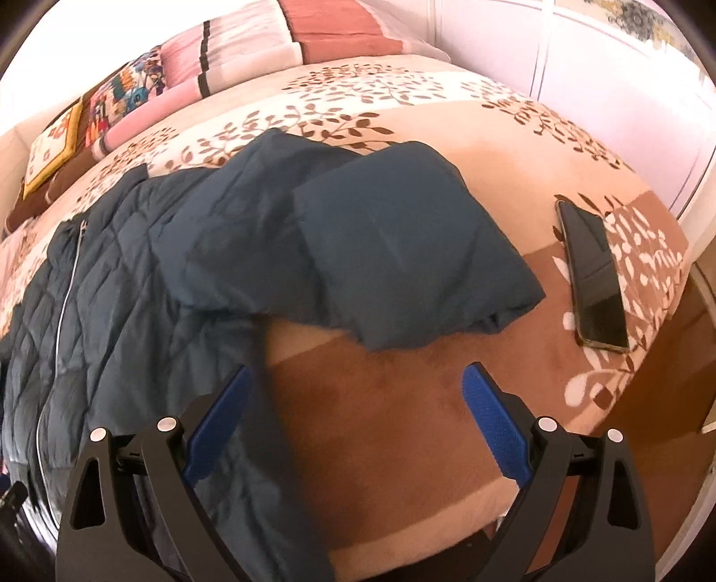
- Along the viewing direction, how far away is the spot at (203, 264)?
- About 16.7 cm from the camera.
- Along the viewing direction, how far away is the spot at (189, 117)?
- About 50.2 cm from the camera.
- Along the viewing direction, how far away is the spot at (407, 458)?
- About 14.2 cm from the camera.
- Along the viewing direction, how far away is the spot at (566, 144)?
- About 31.9 cm from the camera.
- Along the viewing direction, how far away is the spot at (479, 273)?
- About 14.2 cm from the camera.
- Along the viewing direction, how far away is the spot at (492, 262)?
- About 14.3 cm from the camera.
